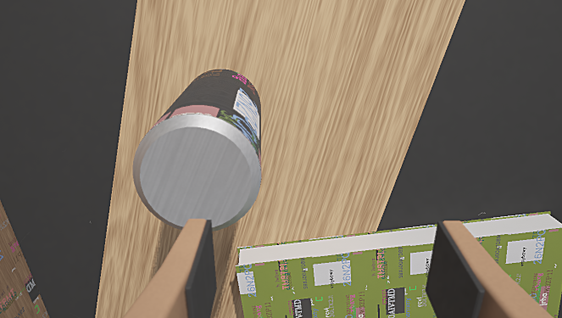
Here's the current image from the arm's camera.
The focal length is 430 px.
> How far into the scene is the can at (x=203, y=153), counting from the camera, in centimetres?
It's 17.2 centimetres away.
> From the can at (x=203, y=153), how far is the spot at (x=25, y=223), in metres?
Approximately 0.229 metres.
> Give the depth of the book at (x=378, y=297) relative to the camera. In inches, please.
Estimated at 13.0 inches.
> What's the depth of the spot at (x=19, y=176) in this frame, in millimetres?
It's roughly 313 millimetres from the lens.
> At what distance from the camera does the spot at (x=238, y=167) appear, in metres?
Looks like 0.174 metres.
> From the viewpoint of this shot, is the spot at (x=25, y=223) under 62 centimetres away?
Yes.
